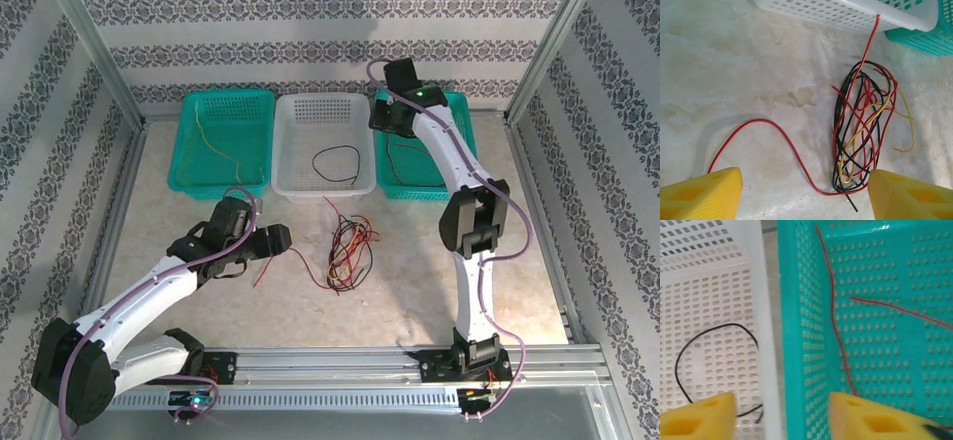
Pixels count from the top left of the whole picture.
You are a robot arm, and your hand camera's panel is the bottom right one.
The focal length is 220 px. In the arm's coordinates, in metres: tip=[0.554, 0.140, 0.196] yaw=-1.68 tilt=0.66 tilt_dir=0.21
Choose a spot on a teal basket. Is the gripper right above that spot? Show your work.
Teal basket: pixel (795, 325)
Going straight down, the gripper lands at: (807, 382)
Offset right in the picture ≈ -0.007 m
Offset up in the picture ≈ 0.047 m
Picture right, in the arm's axes = (cos(yaw), sin(yaw)) = (cos(-1.68), sin(-1.68)) = (-0.109, -0.994)
Picture up, in the arm's axes = (-sin(yaw), cos(yaw)) = (0.994, -0.109)
Move = offset right × picture right + offset up × picture up = -0.007 × (-0.109, -0.994) + 0.047 × (0.994, -0.109) = (0.047, 0.002) m
Goal = tip + move = (0.554, 0.140) + (0.047, 0.002) = (0.601, 0.142) m
Distance to move = √(0.047² + 0.002²) = 0.047 m
Lined up (within 0.02 m)? 0.047 ≥ 0.02, so no
